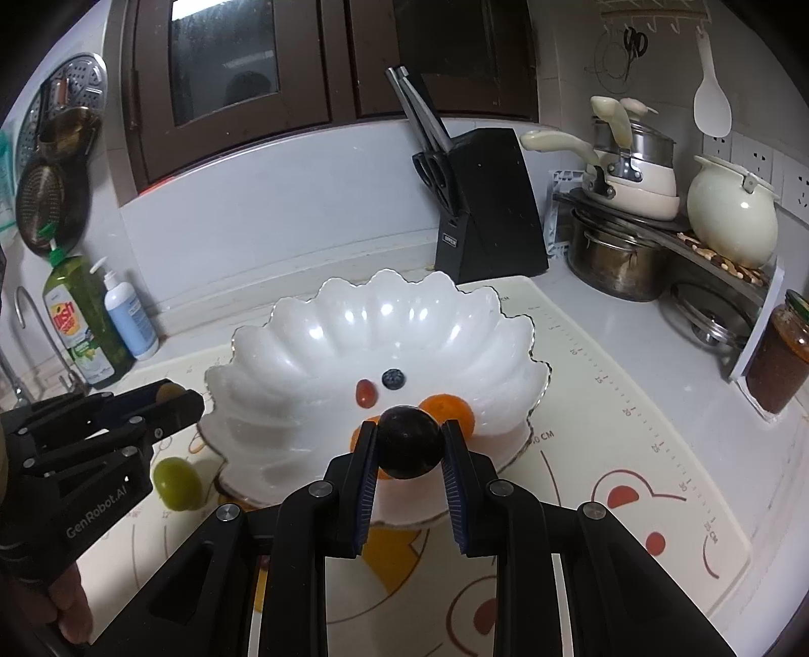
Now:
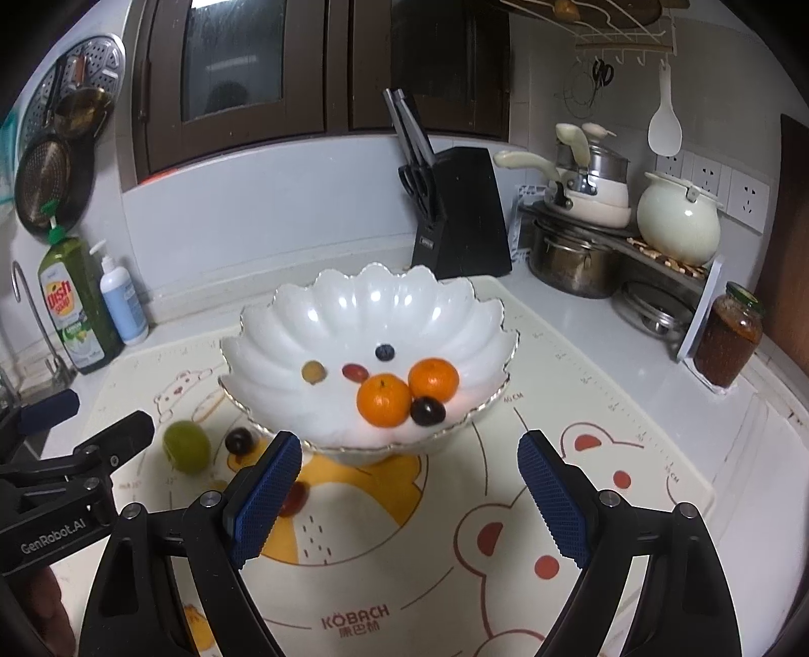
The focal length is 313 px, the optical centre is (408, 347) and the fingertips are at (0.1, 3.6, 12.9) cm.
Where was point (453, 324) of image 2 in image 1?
[475, 344]
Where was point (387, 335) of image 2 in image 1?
[399, 355]
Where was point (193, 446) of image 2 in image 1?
[180, 487]
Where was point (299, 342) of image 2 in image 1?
[300, 365]
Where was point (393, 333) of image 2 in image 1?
[406, 353]
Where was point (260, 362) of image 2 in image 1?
[251, 393]
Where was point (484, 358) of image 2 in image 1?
[507, 393]
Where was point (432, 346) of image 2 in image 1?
[450, 371]
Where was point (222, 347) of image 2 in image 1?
[207, 380]
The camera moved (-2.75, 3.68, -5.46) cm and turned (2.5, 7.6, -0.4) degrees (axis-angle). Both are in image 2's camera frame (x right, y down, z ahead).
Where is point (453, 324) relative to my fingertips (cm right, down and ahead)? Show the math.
Match in image 1: (475, 344)
Lens distortion: small
Corrected for the turn = (475, 344) rotated by (-2.5, -7.6, 0.4) degrees = (433, 358)
Disparity in y = 358 - 324 = 34 px
Pixels from centre = 358 - 347 = 11 px
Depth = (focal length * move down - pixels from centre * move ahead) / disparity = (313 * 3.68 - 11 * (-5.46)) / 34 = (1151.84 - (-60.06)) / 34 = 1211.9 / 34 = 35.6 cm
Right of the camera = (x - centre x) * depth / focal length = (453 - 408) * 35.6 / 313 = 5.1 cm
Down from the camera = (y - centre y) * depth / focal length = (324 - 347) * 35.6 / 313 = -2.6 cm
Offset = (right, down, depth) - fingertips = (5.1, -2.6, 35.6) - (0.1, 3.6, 12.9) = (5.0, -6.2, 22.7) cm
Would the fingertips close on that exact spot? no
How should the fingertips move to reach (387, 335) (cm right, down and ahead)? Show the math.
Match in image 1: (399, 355)
Lens distortion: small
Corrected for the turn = (399, 355) rotated by (-2.5, -7.6, 0.4) degrees = (357, 369)
Disparity in y = 369 - 335 = 34 px
Pixels from centre = 369 - 347 = 22 px
Depth = (focal length * move down - pixels from centre * move ahead) / disparity = (313 * 3.68 - 22 * (-5.46)) / 34 = (1151.84 - (-120.12)) / 34 = 1271.96 / 34 = 37.4 cm
Right of the camera = (x - centre x) * depth / focal length = (387 - 408) * 37.4 / 313 = -2.5 cm
Down from the camera = (y - centre y) * depth / focal length = (335 - 347) * 37.4 / 313 = -1.4 cm
Offset = (right, down, depth) - fingertips = (-2.5, -1.4, 37.4) - (0.1, 3.6, 12.9) = (-2.6, -5.0, 24.5) cm
Would the fingertips close on that exact spot? no
